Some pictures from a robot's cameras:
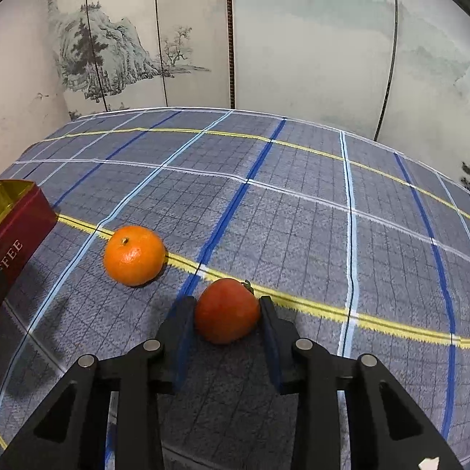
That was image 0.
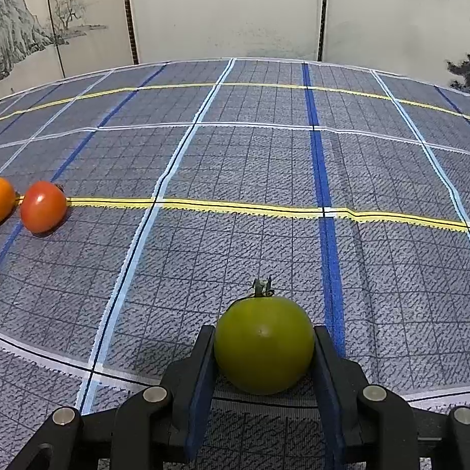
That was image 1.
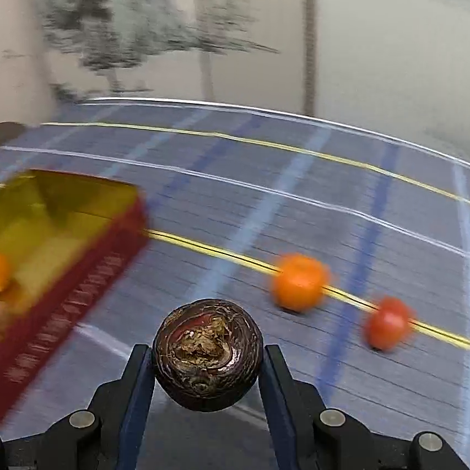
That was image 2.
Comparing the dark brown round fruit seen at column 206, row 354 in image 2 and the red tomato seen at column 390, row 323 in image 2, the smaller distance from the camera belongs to the dark brown round fruit.
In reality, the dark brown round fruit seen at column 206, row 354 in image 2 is 3.7 centimeters wide.
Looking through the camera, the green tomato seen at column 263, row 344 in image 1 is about 9.6 centimeters away.
